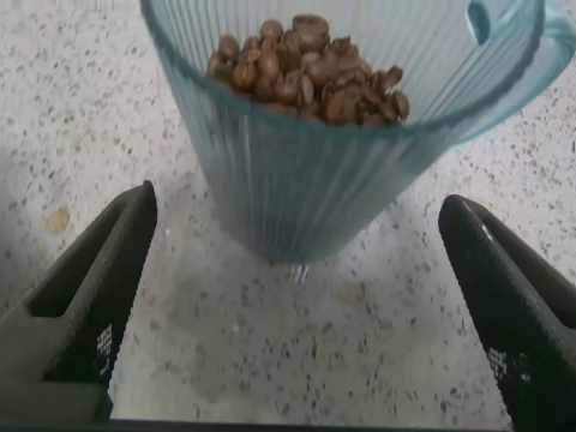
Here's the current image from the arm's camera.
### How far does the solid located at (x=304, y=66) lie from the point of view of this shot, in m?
about 0.13 m

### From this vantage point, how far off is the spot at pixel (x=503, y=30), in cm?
about 9 cm

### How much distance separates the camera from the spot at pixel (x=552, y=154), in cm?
about 20 cm

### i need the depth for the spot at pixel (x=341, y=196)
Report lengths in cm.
about 9 cm

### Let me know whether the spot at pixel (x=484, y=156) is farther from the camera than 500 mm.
no

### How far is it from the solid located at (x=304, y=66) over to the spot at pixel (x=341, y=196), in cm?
about 6 cm

